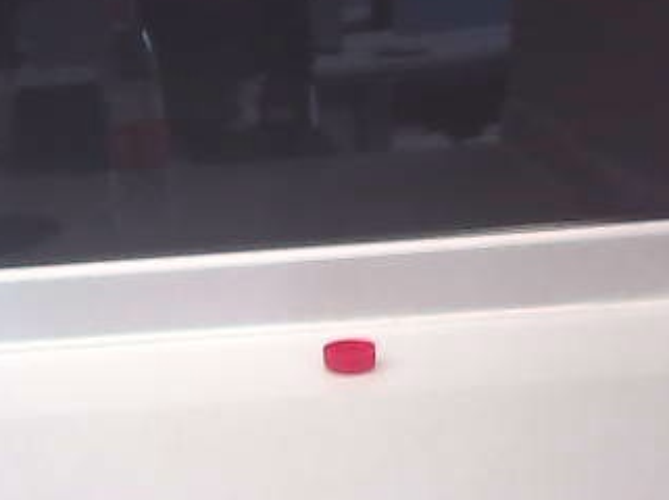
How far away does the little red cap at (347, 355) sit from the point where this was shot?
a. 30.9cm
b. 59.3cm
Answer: b.
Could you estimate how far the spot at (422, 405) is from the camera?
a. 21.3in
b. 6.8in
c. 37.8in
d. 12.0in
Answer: a.
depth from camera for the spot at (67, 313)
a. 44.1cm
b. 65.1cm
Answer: b.
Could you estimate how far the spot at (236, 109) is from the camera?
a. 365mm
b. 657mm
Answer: b.
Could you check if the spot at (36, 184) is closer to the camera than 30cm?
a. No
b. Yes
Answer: a.
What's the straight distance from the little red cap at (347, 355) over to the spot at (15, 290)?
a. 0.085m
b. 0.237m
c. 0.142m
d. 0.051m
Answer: b.
